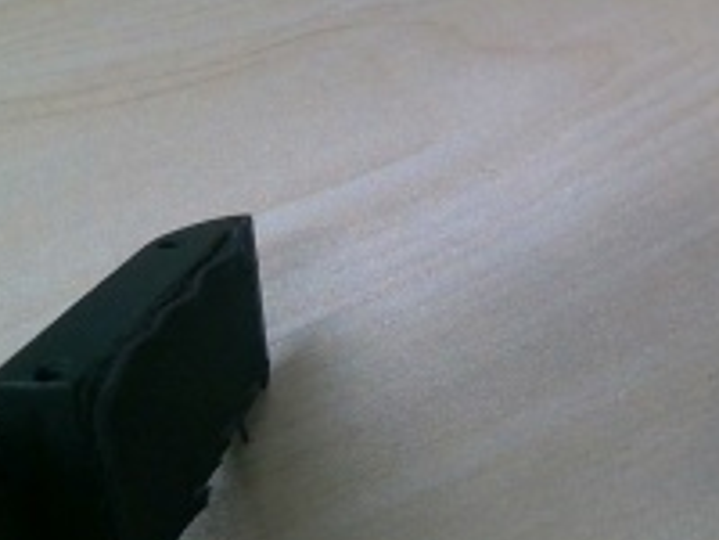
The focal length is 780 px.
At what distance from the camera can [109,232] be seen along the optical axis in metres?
0.124

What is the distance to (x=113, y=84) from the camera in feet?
0.447

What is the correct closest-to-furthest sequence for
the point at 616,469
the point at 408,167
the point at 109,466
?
the point at 109,466, the point at 616,469, the point at 408,167

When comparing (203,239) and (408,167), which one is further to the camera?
(408,167)

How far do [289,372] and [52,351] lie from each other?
43 mm

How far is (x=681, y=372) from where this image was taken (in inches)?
3.86

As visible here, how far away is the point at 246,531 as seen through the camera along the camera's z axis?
4.01 inches

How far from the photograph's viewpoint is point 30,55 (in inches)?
5.60

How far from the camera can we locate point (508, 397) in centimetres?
10.2

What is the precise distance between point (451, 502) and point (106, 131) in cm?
8.0

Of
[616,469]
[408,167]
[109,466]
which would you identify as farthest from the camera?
[408,167]

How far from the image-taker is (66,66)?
140 mm

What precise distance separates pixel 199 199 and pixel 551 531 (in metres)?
0.070

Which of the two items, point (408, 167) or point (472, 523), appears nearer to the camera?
point (472, 523)

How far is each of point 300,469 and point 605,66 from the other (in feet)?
0.249

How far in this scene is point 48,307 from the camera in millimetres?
121

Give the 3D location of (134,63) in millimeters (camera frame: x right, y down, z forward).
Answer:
(-36, -35, 137)

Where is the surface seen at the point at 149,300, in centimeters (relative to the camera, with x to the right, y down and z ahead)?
(-1.9, 0.3, 7.6)

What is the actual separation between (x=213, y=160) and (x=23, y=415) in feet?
0.216

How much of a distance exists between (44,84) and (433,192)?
2.71 inches

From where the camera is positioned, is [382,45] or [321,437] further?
[382,45]

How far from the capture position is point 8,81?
0.141 m

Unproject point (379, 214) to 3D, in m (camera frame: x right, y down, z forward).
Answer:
(0.003, -0.008, 0.117)
